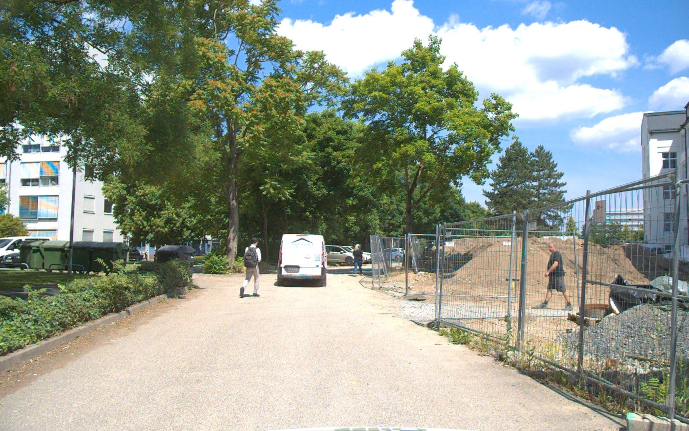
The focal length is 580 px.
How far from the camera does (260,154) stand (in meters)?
32.2

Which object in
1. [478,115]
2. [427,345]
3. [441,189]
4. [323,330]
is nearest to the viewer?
[427,345]

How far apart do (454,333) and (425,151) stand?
19.0m

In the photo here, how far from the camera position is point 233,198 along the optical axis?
94.8ft

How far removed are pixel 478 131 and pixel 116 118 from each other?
61.6ft

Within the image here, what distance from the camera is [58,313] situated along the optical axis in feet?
27.6

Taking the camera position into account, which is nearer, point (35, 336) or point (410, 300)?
point (35, 336)

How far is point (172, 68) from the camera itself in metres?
13.2

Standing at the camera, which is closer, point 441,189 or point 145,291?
point 145,291

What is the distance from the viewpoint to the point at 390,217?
76.0 m

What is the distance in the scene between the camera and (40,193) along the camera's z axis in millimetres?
55159

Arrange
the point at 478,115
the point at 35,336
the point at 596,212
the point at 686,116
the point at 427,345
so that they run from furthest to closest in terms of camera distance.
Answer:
the point at 686,116 > the point at 478,115 > the point at 427,345 > the point at 35,336 > the point at 596,212

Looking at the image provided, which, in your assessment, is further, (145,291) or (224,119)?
(224,119)

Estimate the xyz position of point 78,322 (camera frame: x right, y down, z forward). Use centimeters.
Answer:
(-429, 167, 916)

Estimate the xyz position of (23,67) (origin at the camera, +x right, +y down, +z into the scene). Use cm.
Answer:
(-495, -209, 878)

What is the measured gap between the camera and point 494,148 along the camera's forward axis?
1068 inches

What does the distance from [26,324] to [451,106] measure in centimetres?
2438

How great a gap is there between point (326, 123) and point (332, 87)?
11.8m

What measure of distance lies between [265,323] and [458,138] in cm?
1756

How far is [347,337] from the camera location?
9.92 metres

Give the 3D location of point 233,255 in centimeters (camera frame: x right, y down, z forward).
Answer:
(-582, 206, 2881)

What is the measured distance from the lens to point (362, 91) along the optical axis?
2872 cm

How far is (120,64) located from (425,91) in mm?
19799
